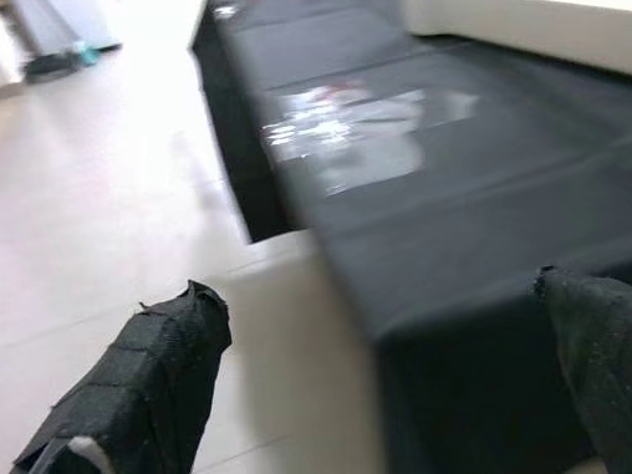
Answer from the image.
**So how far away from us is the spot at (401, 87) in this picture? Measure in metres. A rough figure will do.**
0.43 metres.

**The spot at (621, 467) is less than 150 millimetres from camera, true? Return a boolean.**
True

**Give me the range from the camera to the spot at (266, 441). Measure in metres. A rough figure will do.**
0.87 metres.

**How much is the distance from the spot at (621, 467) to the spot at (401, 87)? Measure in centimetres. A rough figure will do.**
39 centimetres.

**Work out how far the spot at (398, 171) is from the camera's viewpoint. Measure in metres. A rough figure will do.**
0.32 metres.

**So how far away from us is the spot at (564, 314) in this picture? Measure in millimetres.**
93 millimetres.

